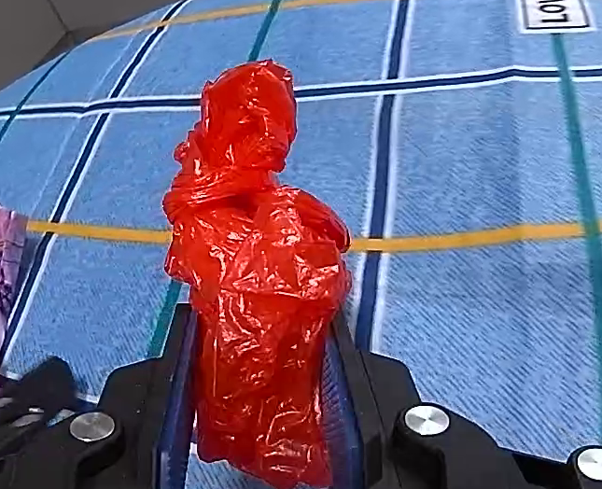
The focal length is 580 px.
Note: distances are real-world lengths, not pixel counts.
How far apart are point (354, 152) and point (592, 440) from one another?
14.3 cm

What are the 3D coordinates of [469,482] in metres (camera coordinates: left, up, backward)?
(-0.022, -0.031, -0.068)

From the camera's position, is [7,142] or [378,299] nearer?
[378,299]

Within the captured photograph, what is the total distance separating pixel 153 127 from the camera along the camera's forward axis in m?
0.279

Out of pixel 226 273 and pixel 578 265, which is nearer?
pixel 226 273

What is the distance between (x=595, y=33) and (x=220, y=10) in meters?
0.219

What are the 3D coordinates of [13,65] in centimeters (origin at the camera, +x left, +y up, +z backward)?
(86.1, 52.3, -151.7)

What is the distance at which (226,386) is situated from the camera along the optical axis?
11.1cm

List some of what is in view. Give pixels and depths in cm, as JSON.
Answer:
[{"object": "red bag", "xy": [257, 289], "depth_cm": 11.3}]

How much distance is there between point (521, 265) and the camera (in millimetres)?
178

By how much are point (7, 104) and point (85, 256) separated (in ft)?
0.540

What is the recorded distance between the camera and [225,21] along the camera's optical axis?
1.054ft

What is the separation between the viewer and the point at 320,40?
28.2 centimetres

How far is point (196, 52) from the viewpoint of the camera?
0.308 meters

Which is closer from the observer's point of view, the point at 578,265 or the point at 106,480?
the point at 106,480

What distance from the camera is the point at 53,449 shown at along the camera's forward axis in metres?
0.071

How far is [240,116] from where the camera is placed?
135 mm

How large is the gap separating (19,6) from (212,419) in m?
1.769
